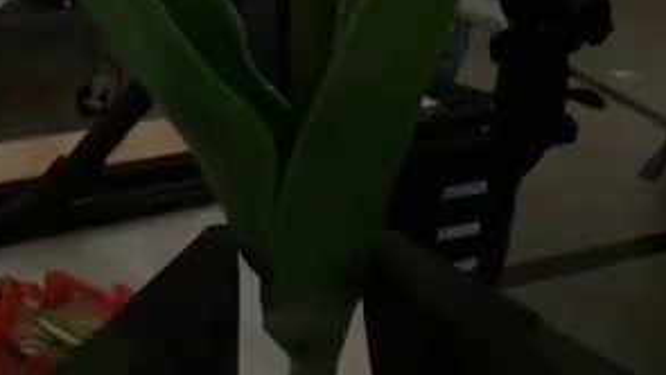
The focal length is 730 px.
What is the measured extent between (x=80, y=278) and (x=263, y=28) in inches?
9.26

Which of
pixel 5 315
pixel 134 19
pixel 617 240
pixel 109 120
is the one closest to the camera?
pixel 134 19

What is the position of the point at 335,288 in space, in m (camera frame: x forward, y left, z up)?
(0.109, 0.000, -0.015)

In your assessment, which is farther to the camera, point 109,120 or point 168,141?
point 168,141

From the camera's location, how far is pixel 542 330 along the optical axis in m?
0.08

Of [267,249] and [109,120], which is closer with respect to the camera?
[267,249]

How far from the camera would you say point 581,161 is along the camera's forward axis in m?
2.47

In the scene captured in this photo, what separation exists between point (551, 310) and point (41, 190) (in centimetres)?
150.8

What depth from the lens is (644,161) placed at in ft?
8.14

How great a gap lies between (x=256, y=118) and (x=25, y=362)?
14.78 inches

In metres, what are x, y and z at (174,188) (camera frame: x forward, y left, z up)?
(0.614, 0.136, -0.001)

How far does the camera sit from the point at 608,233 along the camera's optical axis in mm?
2119

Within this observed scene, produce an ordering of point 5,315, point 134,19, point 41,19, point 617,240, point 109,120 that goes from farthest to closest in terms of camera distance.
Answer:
point 41,19 → point 617,240 → point 109,120 → point 5,315 → point 134,19

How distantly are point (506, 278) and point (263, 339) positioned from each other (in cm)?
153.6

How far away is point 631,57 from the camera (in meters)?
3.28

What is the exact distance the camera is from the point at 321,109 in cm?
9.9

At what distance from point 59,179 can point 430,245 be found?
34.2 centimetres

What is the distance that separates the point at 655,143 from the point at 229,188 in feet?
8.93

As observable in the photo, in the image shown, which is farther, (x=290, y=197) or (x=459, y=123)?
(x=459, y=123)

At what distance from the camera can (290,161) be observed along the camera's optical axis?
10.1 cm

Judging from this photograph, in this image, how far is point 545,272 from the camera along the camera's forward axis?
6.452 ft

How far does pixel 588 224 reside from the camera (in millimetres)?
2161

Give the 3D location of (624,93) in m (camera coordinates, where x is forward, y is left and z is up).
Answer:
(2.943, -1.107, 0.366)
